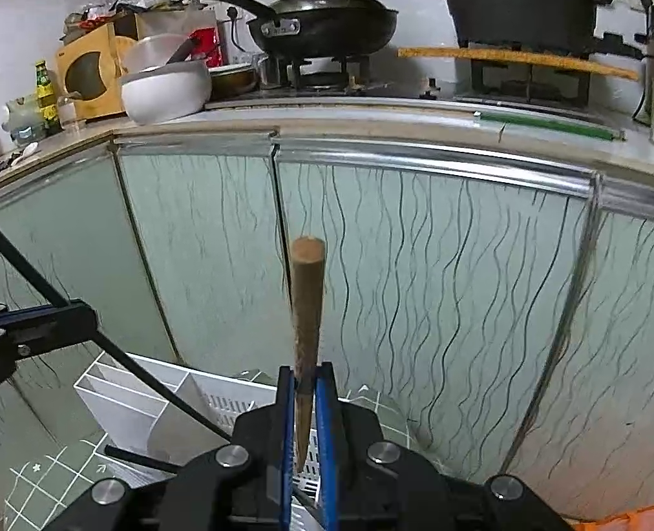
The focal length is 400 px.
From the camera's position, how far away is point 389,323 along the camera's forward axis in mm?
627

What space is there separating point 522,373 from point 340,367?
0.34 m

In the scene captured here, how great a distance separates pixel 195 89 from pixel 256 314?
0.47 meters

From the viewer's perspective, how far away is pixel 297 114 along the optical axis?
0.56m

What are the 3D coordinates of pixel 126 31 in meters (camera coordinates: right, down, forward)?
(-0.526, -0.644, 0.842)

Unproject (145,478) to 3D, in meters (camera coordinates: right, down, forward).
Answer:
(-0.167, 0.198, 0.304)

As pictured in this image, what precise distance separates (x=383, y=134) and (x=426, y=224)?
0.13 meters

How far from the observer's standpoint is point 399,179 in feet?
1.66

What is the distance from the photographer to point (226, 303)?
829 millimetres

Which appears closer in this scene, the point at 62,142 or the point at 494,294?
the point at 494,294

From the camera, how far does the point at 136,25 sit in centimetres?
82.6

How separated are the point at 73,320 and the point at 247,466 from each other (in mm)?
130

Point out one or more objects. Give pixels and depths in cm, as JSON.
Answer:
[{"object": "brown chopstick", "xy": [304, 309], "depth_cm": 8.9}, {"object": "white caddy", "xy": [150, 412], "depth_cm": 28.0}]

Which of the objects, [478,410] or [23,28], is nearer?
[478,410]

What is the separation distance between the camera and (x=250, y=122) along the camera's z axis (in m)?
0.58

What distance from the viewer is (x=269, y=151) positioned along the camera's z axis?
1.921 ft

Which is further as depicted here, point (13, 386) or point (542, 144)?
point (13, 386)

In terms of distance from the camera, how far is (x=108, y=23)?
32.72 inches
